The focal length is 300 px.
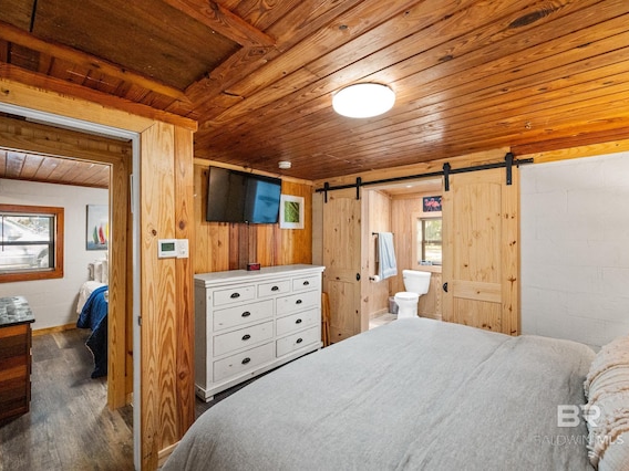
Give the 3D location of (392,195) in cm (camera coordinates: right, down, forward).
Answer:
(141, -74, 558)

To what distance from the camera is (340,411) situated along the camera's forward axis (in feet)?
3.79

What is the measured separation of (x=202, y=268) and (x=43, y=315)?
3.19m

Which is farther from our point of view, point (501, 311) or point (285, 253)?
point (285, 253)

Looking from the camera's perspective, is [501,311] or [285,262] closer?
[501,311]

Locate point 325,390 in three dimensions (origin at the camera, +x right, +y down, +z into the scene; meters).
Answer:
(0.04, 0.66, 1.30)

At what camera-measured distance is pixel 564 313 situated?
2555 millimetres

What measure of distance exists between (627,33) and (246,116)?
1.86 metres

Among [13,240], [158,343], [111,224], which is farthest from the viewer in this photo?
[13,240]

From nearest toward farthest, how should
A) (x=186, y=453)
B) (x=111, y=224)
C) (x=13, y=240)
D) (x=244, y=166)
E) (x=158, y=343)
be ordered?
(x=186, y=453) → (x=158, y=343) → (x=111, y=224) → (x=244, y=166) → (x=13, y=240)

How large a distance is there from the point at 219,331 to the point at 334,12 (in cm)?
248

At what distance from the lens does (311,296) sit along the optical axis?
3614 millimetres

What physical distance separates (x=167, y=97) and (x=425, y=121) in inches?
64.9

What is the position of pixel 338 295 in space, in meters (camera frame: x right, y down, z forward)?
(0.30, 0.79, 3.99)

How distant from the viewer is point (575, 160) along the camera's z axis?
99.0 inches

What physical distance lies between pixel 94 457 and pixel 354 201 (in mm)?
3306

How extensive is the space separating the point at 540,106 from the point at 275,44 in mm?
1697

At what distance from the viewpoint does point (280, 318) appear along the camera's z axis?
10.6 ft

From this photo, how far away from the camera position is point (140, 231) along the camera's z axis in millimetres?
1735

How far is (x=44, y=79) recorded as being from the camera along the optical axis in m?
1.42

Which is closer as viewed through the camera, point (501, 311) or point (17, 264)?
point (501, 311)

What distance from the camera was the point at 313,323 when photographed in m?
3.65

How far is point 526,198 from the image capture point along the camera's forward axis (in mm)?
2719
